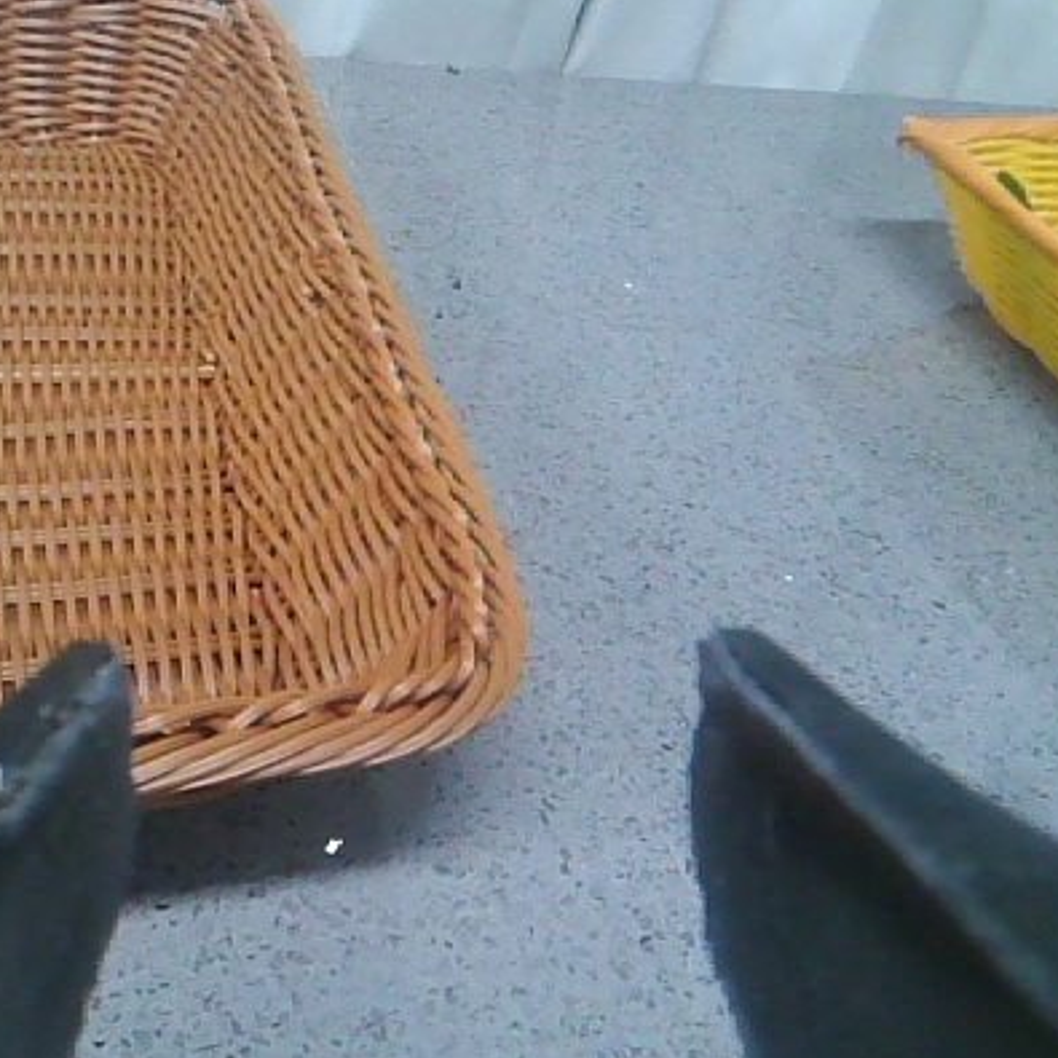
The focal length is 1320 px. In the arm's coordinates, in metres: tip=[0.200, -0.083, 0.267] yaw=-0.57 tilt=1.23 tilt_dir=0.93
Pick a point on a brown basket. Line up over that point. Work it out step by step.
Brown basket: at (357, 365)
Going straight down, the gripper lands: below the picture
Gap right in the picture: about 0.010 m
Gap up in the picture: about 0.190 m
Picture right, in the arm's axes = (cos(yaw), sin(yaw)) = (cos(-0.57), sin(-0.57)) = (0.842, -0.540)
Picture up, in the arm's axes = (-sin(yaw), cos(yaw)) = (0.540, 0.842)
Move = gap right * picture right + gap up * picture up = 0.010 * (0.842, -0.540) + 0.190 * (0.540, 0.842) = (0.111, 0.155) m
New position = tip + move = (0.200, -0.083) + (0.111, 0.155) = (0.311, 0.072) m
Distance to move = sqrt(0.111^2 + 0.155^2) = 0.191 m
Lined up before moving (within 0.02 m)? 0.191 >= 0.02, so no
